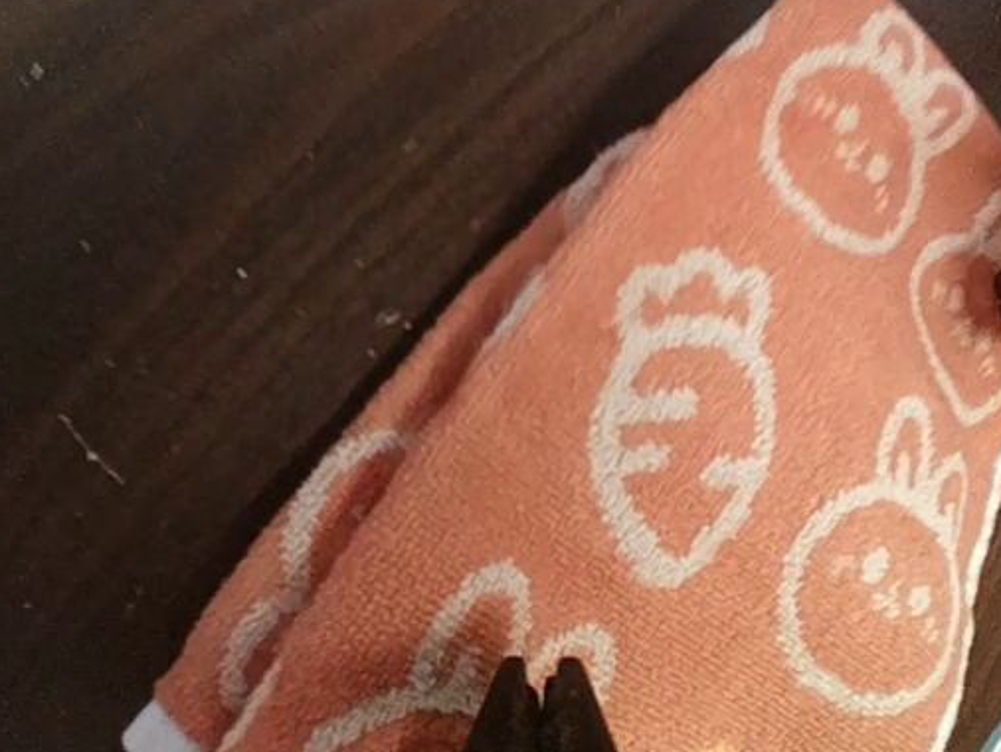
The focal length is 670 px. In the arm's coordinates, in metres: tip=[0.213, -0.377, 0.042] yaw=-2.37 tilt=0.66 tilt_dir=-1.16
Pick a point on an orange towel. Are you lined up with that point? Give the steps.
Orange towel: at (695, 452)
Where the gripper would land, going straight down: (497, 638)
Offset right in the image ≈ 0.032 m
Offset up in the image ≈ 0.037 m
Image right, in the arm's axes = (cos(yaw), sin(yaw)) = (cos(-2.37), sin(-2.37)) = (-0.717, -0.697)
Image up, in the arm's axes = (-sin(yaw), cos(yaw)) = (0.697, -0.717)
Move = offset right × image right + offset up × image up = 0.032 × (-0.717, -0.697) + 0.037 × (0.697, -0.717) = (0.003, -0.049) m
Target = tip + move = (0.213, -0.377) + (0.003, -0.049) = (0.216, -0.426) m
Distance to move = √(0.003² + (-0.049)²) = 0.049 m
Lined up (within 0.02 m)? 0.049 ≥ 0.02, so no
